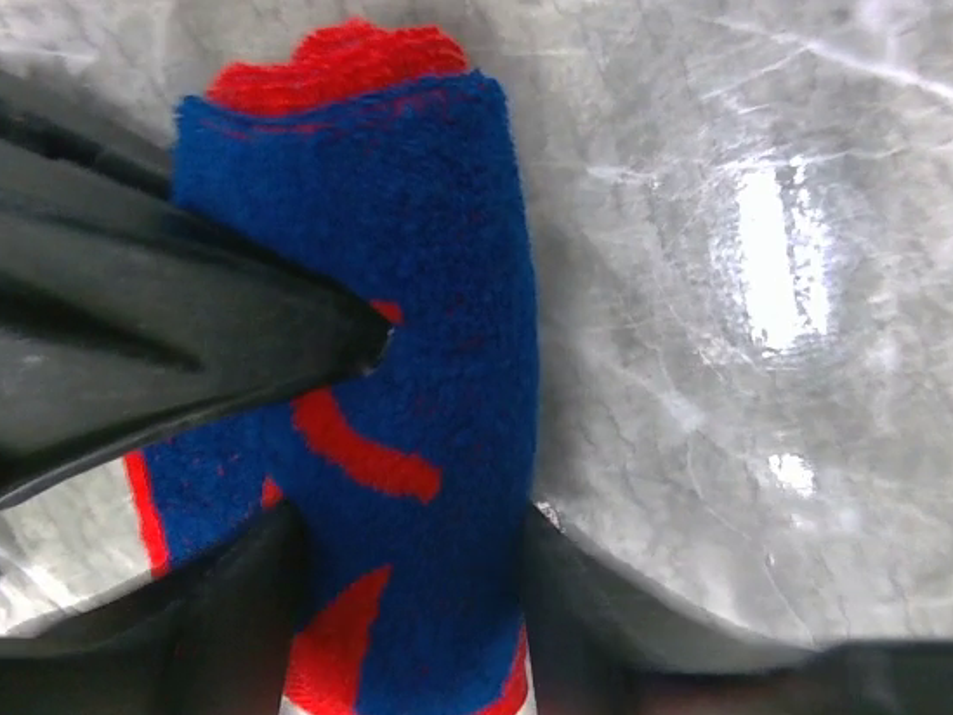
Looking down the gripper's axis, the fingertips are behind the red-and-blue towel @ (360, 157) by 2.3 cm.
